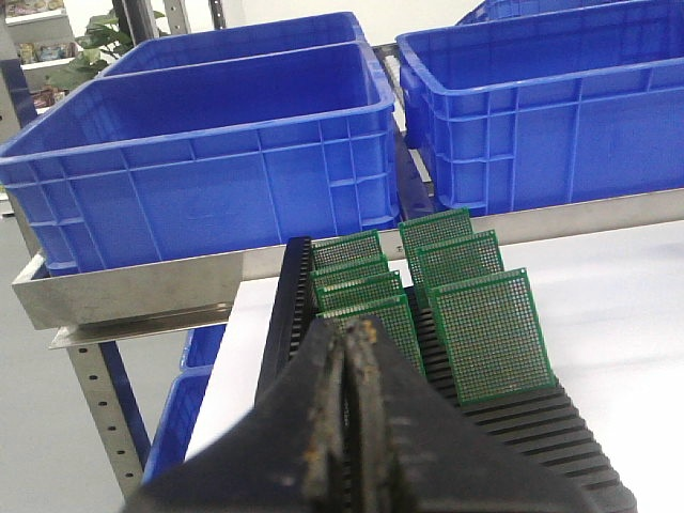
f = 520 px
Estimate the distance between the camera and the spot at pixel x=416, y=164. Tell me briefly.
Close to 75.6 centimeters.
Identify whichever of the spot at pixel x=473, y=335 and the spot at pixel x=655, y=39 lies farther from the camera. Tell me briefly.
Probably the spot at pixel x=655, y=39.
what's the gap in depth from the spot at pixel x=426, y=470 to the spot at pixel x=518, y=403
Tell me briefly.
26.2 centimeters, approximately.
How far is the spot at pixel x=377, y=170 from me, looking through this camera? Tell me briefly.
Around 55.9 centimeters.
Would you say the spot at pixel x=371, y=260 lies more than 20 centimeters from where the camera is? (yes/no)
yes
